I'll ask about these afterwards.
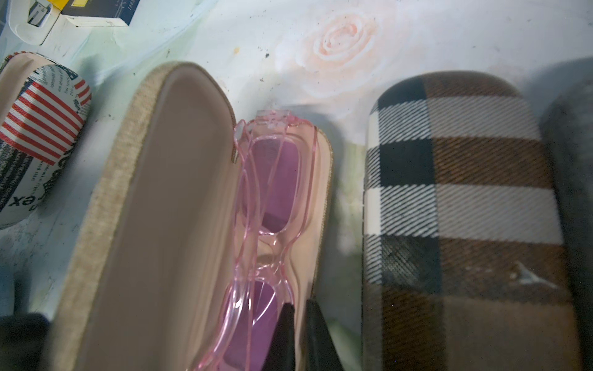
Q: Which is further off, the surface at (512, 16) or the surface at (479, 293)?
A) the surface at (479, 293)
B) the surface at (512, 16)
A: B)
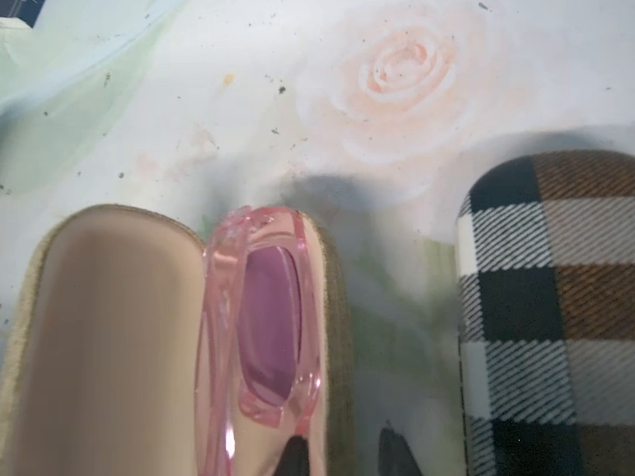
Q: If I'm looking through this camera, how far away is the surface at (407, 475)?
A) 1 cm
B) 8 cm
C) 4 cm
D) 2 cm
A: B)
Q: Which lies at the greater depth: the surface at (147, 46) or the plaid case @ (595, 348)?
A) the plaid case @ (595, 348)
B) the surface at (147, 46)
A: B)
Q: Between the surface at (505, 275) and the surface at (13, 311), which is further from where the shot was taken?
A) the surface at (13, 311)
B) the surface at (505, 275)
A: A)
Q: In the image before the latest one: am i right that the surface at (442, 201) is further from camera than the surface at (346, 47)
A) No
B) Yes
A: A)
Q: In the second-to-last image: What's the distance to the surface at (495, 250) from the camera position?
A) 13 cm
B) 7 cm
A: B)
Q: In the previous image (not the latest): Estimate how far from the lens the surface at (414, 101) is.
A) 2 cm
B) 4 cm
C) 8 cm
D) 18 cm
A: C)
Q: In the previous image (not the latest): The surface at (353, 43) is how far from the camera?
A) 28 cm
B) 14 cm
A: B)
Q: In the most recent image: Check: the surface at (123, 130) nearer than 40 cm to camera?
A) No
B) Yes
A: B)
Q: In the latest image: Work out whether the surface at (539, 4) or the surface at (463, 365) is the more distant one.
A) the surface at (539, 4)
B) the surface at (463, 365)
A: A)
